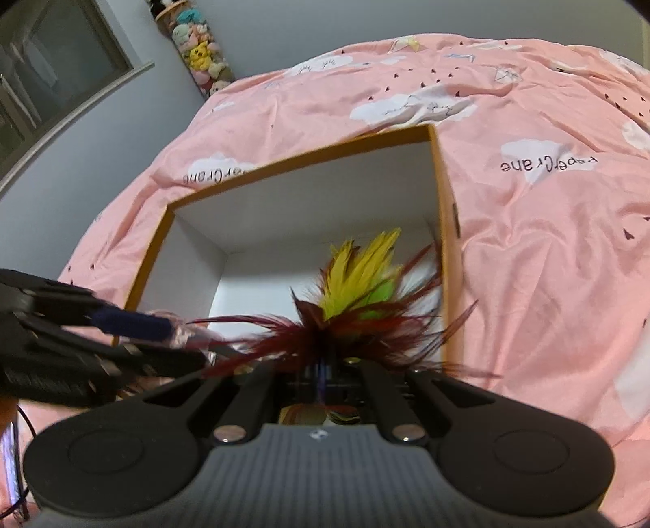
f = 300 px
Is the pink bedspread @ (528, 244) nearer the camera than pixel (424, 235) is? yes
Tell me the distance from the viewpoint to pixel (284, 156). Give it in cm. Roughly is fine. around 49 cm
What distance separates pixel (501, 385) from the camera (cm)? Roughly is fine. around 17 cm
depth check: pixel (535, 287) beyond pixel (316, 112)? no
